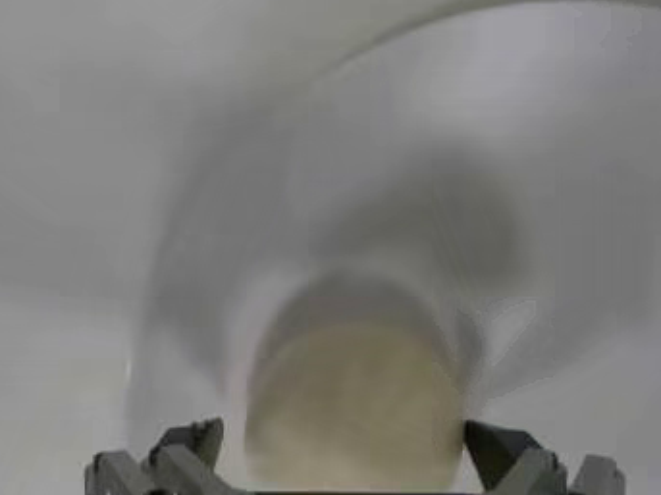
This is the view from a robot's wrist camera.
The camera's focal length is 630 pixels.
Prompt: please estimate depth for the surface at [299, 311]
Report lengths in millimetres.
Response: Along the camera's viewing axis, the surface at [299, 311] is 244 mm out.

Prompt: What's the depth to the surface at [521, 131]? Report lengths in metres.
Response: The surface at [521, 131] lies at roughly 0.24 m from the camera.

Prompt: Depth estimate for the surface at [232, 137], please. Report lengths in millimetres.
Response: In this image, the depth of the surface at [232, 137] is roughly 255 mm.

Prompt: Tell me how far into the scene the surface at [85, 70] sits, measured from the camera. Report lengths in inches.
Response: The surface at [85, 70] sits 10 in from the camera.

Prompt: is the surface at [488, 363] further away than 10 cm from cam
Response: yes

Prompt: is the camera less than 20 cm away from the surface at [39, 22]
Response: no

